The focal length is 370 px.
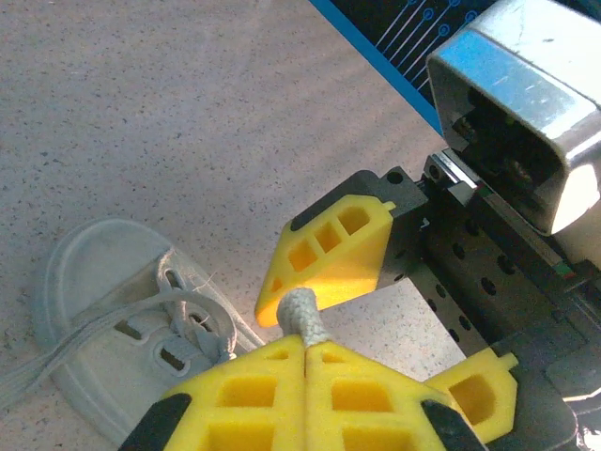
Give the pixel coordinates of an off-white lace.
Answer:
[300, 315]

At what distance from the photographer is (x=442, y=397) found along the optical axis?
6.3 centimetres

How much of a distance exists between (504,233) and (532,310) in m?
0.03

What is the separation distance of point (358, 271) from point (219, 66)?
1.165 ft

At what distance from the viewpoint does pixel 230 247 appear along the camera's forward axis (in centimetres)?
30.9

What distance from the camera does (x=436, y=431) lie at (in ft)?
0.18

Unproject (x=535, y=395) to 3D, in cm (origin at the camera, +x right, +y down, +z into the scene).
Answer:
(6.1, 4.4, 9.3)

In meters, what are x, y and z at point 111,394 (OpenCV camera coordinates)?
(-0.094, 0.084, 0.179)

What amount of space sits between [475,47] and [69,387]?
21.2 cm

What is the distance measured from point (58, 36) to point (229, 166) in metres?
0.19

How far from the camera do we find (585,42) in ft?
0.22

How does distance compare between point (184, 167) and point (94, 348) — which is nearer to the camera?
point (94, 348)

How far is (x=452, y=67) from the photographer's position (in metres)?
0.08

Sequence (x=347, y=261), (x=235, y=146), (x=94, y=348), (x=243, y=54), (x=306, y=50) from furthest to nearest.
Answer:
1. (x=306, y=50)
2. (x=243, y=54)
3. (x=235, y=146)
4. (x=94, y=348)
5. (x=347, y=261)

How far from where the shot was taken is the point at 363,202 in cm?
13.5

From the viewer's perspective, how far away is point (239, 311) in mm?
286

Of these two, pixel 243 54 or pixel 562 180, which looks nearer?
pixel 562 180

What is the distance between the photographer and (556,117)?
0.07 m
